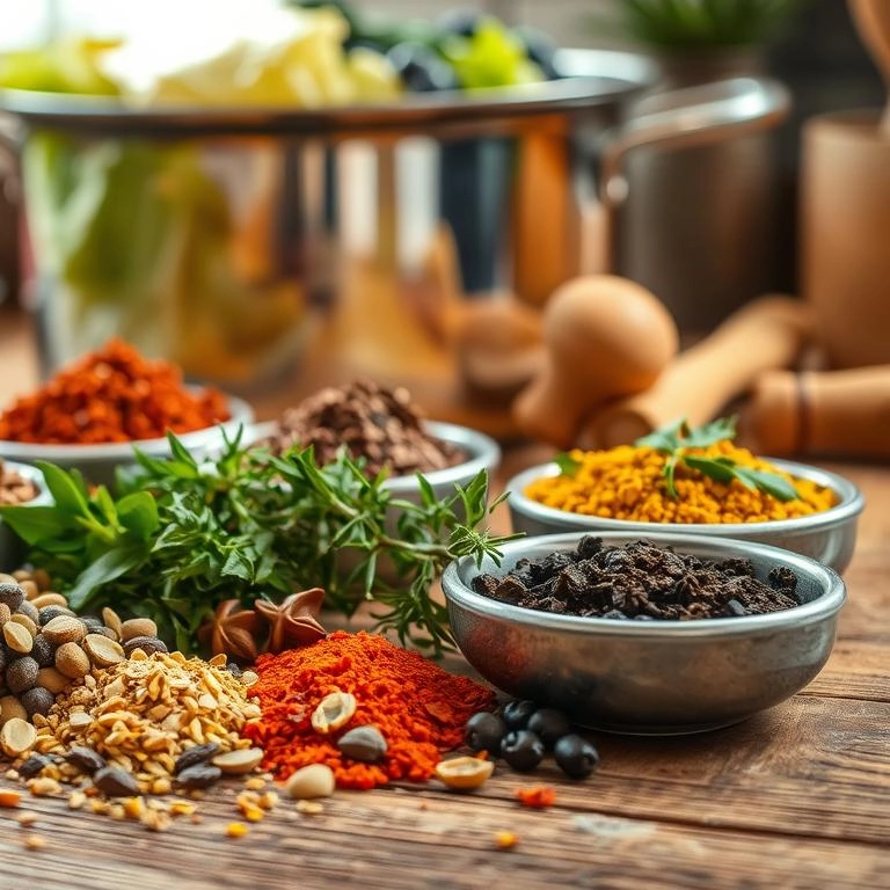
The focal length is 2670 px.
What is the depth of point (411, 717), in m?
0.707
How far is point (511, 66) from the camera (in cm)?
99.1
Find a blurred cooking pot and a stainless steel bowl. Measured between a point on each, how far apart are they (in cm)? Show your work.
Blurred cooking pot: pixel (327, 212), depth ~ 93.1 cm
Stainless steel bowl: pixel (648, 650), depth ~ 67.9 cm
Offset in the image plane ~ 14.7 cm
Depth offset = 93.1 - 67.9 = 25.2 cm
Straight-line distance = sqrt(offset in the image plane**2 + depth offset**2) = sqrt(14.7**2 + 25.2**2) = 29.2 cm
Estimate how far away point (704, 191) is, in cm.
114.4
